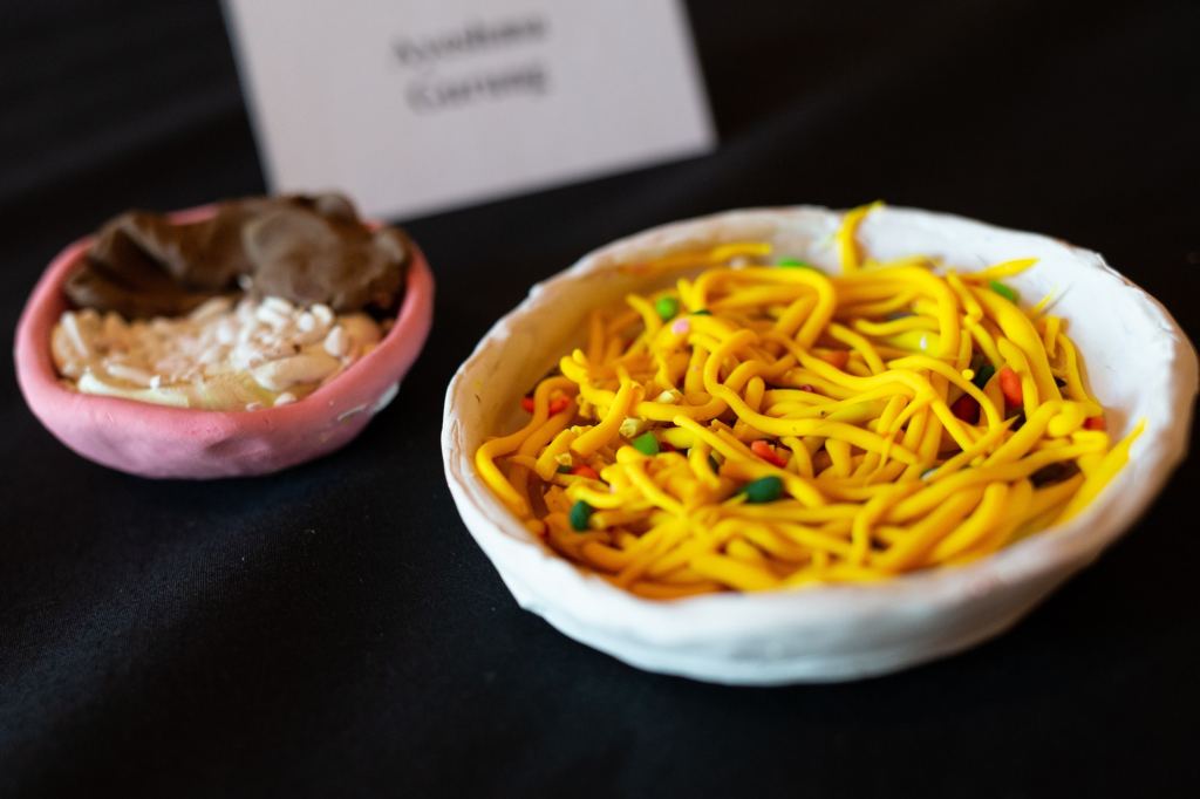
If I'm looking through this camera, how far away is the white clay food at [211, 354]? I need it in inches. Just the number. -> 12.4
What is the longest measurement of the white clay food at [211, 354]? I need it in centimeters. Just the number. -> 5.8
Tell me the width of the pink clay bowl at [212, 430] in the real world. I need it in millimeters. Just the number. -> 65
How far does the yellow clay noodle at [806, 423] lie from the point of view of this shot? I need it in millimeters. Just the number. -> 278
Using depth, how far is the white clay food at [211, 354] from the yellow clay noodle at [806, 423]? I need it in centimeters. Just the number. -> 11.1
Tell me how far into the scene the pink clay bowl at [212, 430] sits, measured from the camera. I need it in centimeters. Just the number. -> 29.5
